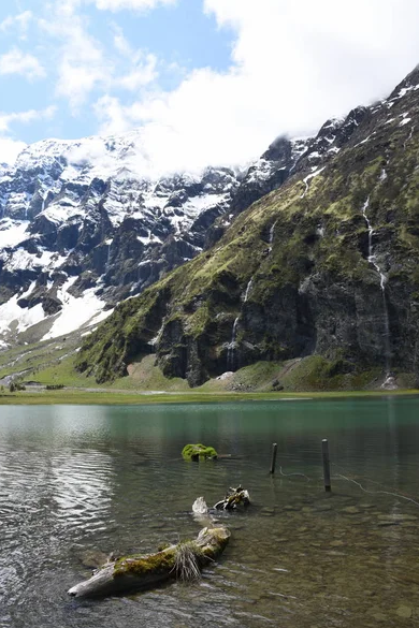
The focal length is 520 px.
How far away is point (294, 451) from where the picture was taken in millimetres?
59189

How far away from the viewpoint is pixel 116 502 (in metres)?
36.3

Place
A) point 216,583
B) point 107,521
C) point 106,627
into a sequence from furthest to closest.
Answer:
point 107,521, point 216,583, point 106,627

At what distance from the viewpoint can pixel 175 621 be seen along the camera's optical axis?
1753 centimetres

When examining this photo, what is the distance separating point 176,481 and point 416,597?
1094 inches

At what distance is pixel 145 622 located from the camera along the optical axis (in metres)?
17.5

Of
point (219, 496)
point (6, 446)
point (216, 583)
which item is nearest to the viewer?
point (216, 583)

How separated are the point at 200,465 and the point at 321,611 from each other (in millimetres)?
35336

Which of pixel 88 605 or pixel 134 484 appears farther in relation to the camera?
pixel 134 484

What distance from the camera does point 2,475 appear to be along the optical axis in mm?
48563

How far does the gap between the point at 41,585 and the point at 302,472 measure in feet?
96.9

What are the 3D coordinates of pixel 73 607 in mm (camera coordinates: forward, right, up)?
(18919, -4953, -10711)

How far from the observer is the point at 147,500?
120 ft

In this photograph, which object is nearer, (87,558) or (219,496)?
(87,558)

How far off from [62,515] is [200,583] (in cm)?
1530

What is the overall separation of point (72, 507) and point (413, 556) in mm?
22445

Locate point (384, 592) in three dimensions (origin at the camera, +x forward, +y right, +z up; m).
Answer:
(19.20, 6.46, -10.31)

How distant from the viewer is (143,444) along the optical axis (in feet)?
230

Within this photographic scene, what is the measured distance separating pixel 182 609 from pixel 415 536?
13812 millimetres

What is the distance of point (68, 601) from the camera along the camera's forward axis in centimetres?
1937

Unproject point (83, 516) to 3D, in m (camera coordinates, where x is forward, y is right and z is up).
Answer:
(32.68, -7.95, -12.83)

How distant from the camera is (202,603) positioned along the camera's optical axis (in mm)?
18871

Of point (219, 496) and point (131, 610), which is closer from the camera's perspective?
point (131, 610)
